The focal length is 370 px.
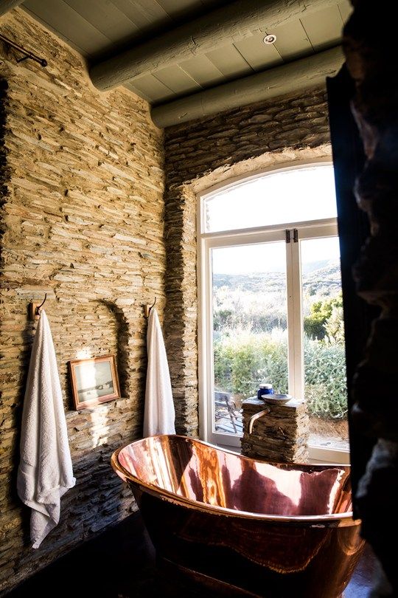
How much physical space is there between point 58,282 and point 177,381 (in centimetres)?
145

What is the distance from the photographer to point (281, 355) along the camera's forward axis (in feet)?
10.5

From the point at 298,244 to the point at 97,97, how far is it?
2009 millimetres

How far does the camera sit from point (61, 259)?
2559 mm

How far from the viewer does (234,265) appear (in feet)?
11.4

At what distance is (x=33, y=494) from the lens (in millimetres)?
2174

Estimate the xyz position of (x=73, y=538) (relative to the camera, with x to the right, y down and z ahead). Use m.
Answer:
(-0.86, 1.65, 2.52)

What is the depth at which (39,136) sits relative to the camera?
8.04ft

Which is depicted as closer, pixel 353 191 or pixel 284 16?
pixel 353 191

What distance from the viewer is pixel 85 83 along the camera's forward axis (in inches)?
109

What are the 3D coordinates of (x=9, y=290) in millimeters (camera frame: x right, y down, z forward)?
(-1154, -52, 2227)

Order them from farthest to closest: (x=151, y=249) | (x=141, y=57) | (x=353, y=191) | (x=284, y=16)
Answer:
(x=151, y=249) > (x=141, y=57) > (x=284, y=16) > (x=353, y=191)

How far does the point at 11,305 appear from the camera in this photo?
2238mm

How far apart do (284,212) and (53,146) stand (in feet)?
6.31

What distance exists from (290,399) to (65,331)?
1.74 metres

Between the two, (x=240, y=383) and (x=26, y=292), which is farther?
(x=240, y=383)

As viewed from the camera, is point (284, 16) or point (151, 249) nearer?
point (284, 16)

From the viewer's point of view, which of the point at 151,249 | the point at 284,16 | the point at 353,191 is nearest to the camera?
the point at 353,191

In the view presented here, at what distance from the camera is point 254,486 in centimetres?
245

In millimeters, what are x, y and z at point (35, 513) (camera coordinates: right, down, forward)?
(-976, 1280, 2189)

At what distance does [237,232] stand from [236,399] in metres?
1.55

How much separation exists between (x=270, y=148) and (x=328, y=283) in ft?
4.02

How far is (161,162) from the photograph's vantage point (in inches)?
140
